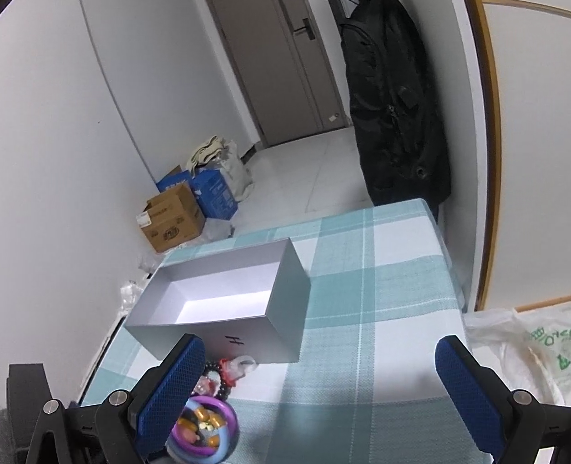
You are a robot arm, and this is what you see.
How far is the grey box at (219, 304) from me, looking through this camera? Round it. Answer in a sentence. The grey box at (219, 304) lies at roughly 0.32 m from the camera.
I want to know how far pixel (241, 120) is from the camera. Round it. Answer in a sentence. The z-distance from the camera to pixel (241, 120) is 2.48 m.
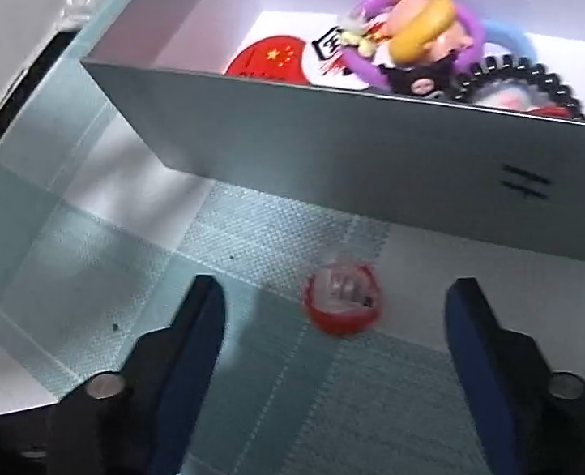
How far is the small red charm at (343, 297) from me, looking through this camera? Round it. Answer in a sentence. The small red charm at (343, 297) lies at roughly 0.14 m from the camera.
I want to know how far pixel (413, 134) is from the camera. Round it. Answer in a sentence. The z-distance from the camera to pixel (413, 134) is 0.11 m.
